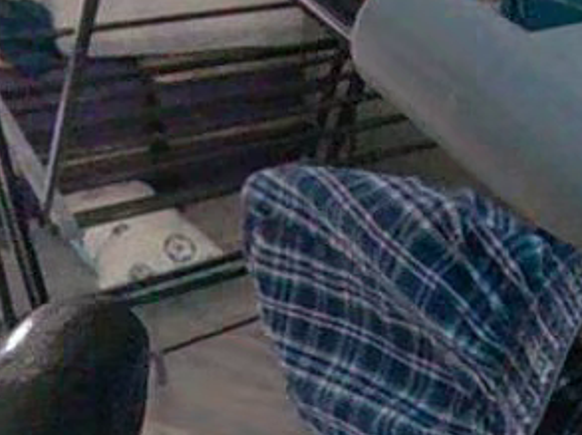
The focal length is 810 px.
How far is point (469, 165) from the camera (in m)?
0.128
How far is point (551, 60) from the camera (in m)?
0.124
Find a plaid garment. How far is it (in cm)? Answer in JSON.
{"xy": [422, 314], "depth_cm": 28.6}
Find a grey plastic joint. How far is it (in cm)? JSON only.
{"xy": [555, 144], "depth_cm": 11.5}
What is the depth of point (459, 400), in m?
0.301
